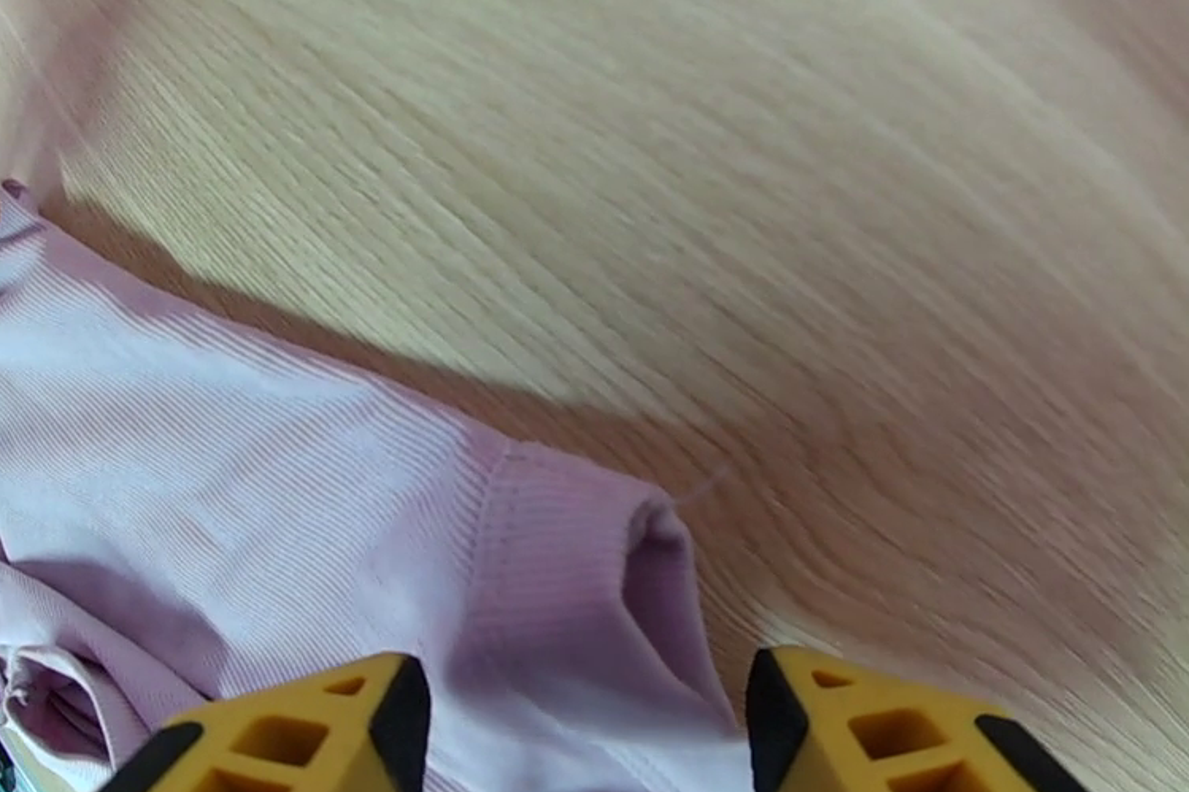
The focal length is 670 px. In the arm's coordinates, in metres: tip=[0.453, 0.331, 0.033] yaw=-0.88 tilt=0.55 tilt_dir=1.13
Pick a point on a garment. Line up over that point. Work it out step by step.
Garment: at (184, 508)
Where the gripper would land: (602, 677)
Offset right in the picture: about -0.111 m
Offset up in the picture: about 0.012 m
Picture right, in the arm's axes = (cos(yaw), sin(yaw)) = (cos(-0.88), sin(-0.88)) = (0.637, -0.771)
Picture up, in the arm's axes = (-sin(yaw), cos(yaw)) = (0.771, 0.637)
Move = offset right * picture right + offset up * picture up = -0.111 * (0.637, -0.771) + 0.012 * (0.771, 0.637) = (-0.061, 0.093) m
Goal = tip + move = (0.453, 0.331) + (-0.061, 0.093) = (0.392, 0.424) m
Distance to move = sqrt((-0.061)^2 + 0.093^2) = 0.111 m
Lined up to begin with (within 0.02 m)? 0.111 >= 0.02, so no
